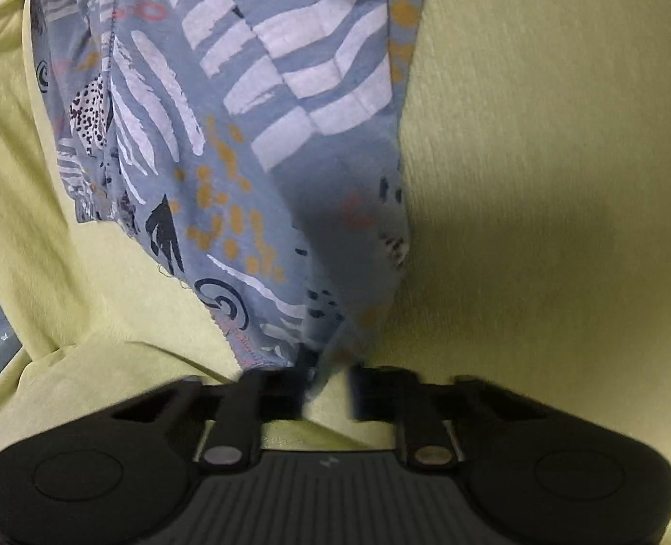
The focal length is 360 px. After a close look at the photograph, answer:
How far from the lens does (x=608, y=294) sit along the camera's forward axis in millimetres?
92

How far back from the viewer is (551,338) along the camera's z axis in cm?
11.0

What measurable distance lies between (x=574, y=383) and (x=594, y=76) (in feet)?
0.344

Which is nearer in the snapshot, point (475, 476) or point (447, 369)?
point (475, 476)

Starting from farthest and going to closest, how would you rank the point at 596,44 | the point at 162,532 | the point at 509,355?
the point at 509,355 → the point at 596,44 → the point at 162,532

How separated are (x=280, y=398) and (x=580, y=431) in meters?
0.079

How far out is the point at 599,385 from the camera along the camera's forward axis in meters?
0.106

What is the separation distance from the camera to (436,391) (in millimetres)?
97

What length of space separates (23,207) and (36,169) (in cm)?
6.3

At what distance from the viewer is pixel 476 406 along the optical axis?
0.081m

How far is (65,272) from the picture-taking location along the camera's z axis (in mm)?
460

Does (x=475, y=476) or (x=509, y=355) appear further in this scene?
(x=509, y=355)

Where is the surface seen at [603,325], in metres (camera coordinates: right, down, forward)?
(0.089, 0.018, 0.097)

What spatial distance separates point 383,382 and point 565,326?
6.5 centimetres

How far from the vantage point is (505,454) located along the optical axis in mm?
58

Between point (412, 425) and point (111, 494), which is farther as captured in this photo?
point (412, 425)

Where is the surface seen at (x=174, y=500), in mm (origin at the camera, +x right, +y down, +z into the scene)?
(-26, 37, 47)

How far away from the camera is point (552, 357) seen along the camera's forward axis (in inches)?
4.46

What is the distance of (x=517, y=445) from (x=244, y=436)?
55 millimetres

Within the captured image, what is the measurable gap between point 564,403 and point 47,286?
0.637 meters

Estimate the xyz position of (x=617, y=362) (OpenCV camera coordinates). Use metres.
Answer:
(0.100, 0.032, 0.098)

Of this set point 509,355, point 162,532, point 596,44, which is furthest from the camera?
point 509,355

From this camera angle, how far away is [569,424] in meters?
0.063
